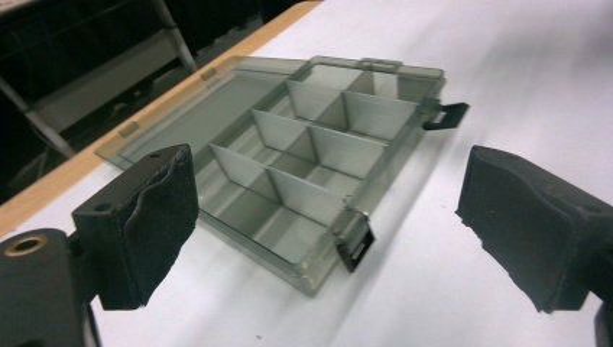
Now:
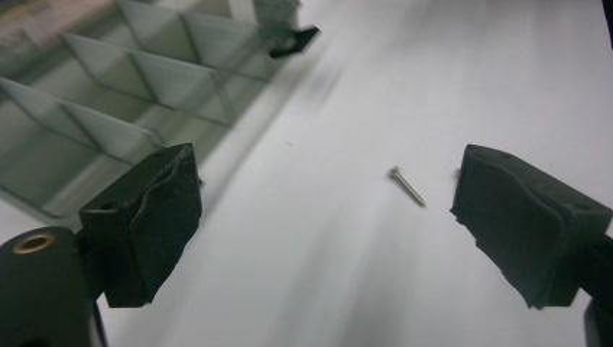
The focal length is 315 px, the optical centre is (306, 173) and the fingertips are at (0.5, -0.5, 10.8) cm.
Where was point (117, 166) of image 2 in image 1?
[292, 218]
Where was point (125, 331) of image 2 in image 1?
out of view
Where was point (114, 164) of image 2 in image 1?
[290, 215]
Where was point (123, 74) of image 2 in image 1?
[301, 143]
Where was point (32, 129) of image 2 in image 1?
[222, 180]
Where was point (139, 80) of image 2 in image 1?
[311, 148]
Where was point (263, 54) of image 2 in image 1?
[417, 126]
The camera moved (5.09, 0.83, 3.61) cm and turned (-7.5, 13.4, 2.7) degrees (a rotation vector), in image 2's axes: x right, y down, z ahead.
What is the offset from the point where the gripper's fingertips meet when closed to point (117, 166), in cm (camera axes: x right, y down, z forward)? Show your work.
Same point in image 1: (292, 218)
Lens distortion: small
Corrected for the turn = (292, 218) rotated by (7.5, -13.4, -2.7) degrees = (218, 180)
Disparity in x = 218 - 117 = 101 px
Pixels from centre = 218 - 306 = -88 px
Depth = (focal length * move right - pixels from centre * move ahead) / disparity = (315 * 5.09 - (-88) * 3.61) / 101 = (1603.35 - (-317.68)) / 101 = 1921.03 / 101 = 19.0 cm
Right of the camera = (x - centre x) * depth / focal length = (117 - 306) * 19.0 / 315 = -11.4 cm
Down from the camera = (y - centre y) * depth / focal length = (166 - 173) * 19.0 / 315 = -0.4 cm
Offset = (right, down, depth) - fingertips = (-11.4, -0.4, 19.0) - (0.5, -0.5, 10.8) = (-11.9, 0.1, 8.2) cm
Would closing now pinch that exact spot? no
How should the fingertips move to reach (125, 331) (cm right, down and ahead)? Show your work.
Same point in image 1: out of view, so can't triangulate
Depth ≈ 12.9 cm
Right of the camera ≈ -7.5 cm
Down from the camera ≈ 6.6 cm
Offset = (right, down, depth) - fingertips = (-7.5, 6.6, 12.9) - (0.5, -0.5, 10.8) = (-8.0, 7.1, 2.1) cm
Would closing now pinch that exact spot? no
